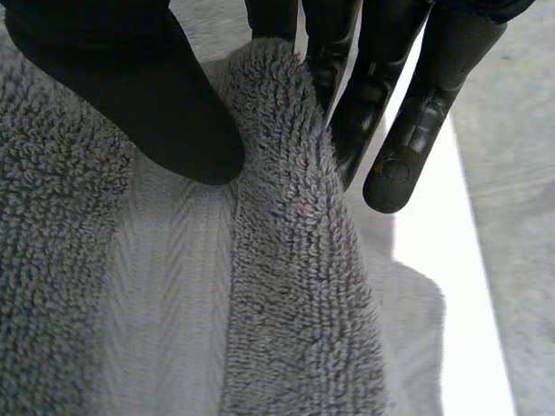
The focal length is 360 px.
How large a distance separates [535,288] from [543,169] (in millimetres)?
169

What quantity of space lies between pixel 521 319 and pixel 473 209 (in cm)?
16.9

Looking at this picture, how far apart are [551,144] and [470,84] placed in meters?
0.17

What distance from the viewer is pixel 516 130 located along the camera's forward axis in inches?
21.21

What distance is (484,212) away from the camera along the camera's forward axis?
1.796ft

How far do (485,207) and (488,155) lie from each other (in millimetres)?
83

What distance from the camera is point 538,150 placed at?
0.51m

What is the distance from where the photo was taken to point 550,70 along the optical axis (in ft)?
1.71

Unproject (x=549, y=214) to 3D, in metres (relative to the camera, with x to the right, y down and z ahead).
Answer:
(0.377, 0.009, 0.491)

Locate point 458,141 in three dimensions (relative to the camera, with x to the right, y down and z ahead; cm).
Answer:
(30.3, -11.2, 59.4)

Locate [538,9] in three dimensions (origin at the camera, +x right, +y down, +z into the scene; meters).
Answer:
(0.407, -0.310, 0.549)

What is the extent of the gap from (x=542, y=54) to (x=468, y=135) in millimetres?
151

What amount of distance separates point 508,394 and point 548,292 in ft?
0.48

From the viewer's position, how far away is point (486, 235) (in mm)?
540

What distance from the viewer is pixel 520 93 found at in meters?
0.54

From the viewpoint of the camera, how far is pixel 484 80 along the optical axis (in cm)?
58.5

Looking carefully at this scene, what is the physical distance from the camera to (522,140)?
20.84 inches

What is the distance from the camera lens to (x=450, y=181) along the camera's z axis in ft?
1.76
